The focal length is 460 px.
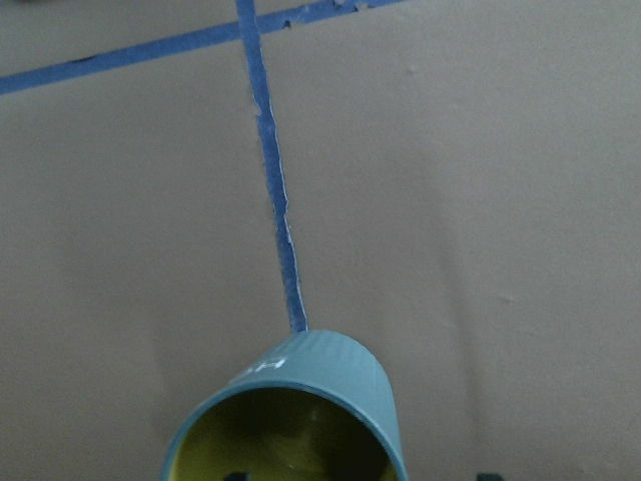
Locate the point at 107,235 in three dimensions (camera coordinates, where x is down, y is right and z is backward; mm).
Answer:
(-2, -119, -257)

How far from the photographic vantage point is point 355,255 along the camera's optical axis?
243mm

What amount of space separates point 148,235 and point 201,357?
0.072m

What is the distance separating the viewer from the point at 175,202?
25.2 cm

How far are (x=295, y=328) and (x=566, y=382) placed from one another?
0.456 ft

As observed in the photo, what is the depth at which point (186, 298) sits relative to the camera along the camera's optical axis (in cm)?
25.2

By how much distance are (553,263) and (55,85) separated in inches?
11.20

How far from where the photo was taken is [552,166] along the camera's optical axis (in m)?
0.232

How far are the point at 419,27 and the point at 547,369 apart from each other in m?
0.185

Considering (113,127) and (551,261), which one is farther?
(113,127)

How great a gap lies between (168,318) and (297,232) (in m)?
0.085

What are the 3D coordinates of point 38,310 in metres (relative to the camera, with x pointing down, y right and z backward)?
(0.040, -0.160, -0.262)

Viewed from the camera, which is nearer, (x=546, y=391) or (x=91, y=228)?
(x=546, y=391)

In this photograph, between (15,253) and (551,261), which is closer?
(551,261)

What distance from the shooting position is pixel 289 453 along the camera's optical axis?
237mm

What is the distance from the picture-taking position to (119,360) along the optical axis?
10.09 inches

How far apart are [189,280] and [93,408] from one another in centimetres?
9.1

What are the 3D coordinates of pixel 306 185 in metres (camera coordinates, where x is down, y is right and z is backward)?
(-0.028, -0.008, -0.245)

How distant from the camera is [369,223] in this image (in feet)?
0.793

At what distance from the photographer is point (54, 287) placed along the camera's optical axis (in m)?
0.260

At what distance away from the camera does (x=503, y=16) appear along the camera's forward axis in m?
0.233
